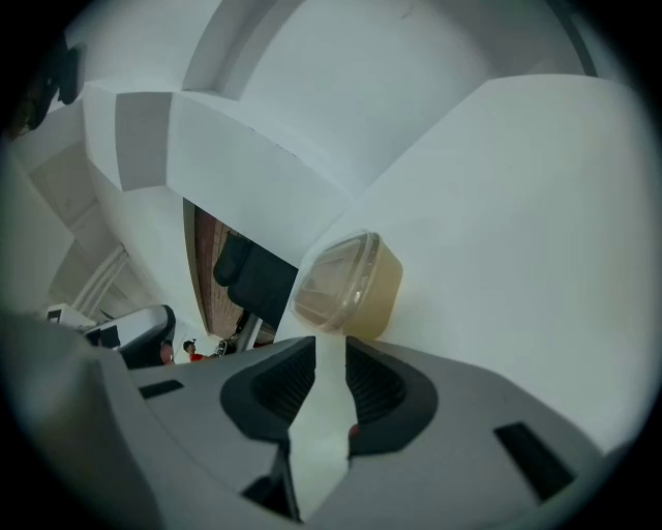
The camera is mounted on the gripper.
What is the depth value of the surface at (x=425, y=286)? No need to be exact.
That's 13 cm.
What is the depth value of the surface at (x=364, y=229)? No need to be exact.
That's 30 cm.
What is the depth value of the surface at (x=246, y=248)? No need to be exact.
That's 79 cm.
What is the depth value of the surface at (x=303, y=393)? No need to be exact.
That's 9 cm.
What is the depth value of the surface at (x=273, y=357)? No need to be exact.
That's 7 cm.
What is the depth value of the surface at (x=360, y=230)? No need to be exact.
That's 31 cm.
